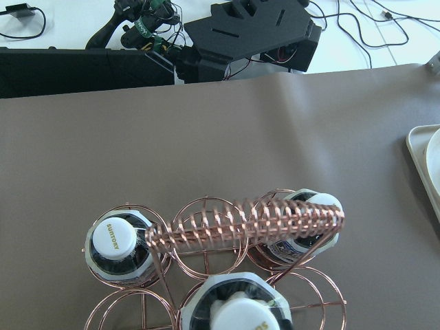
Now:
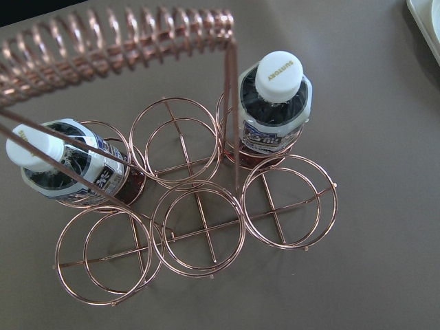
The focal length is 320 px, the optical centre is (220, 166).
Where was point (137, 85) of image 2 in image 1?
[170, 170]
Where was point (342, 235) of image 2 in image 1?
out of view
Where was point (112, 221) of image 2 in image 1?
[126, 296]
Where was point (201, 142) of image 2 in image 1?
hidden
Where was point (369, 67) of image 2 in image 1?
[372, 190]
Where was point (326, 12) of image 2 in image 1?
[340, 137]
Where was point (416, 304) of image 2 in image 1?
out of view
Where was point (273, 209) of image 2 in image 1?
hidden
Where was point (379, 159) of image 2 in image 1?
[374, 275]
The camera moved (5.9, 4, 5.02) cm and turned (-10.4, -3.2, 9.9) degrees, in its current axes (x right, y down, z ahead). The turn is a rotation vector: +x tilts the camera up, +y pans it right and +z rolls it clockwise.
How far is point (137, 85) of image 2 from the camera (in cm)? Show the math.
Match in image 1: (170, 170)
Lens distortion: small
With the camera's turn undone = (170, 170) rotated by (10.4, 3.2, -9.9) degrees = (184, 119)
Parallax in x = 184 - 137 = 47 px
Pixels from centre = 184 - 220 = -36 px
Depth = (focal length * move right - pixels from centre * move ahead) / parallax = (320 * 5.9 - (-36) * 5.02) / 47 = (1888 - (-180.72)) / 47 = 2068.72 / 47 = 44.0 cm
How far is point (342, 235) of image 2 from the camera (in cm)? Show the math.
Match in image 1: out of view, so can't triangulate
Depth: about 38.4 cm
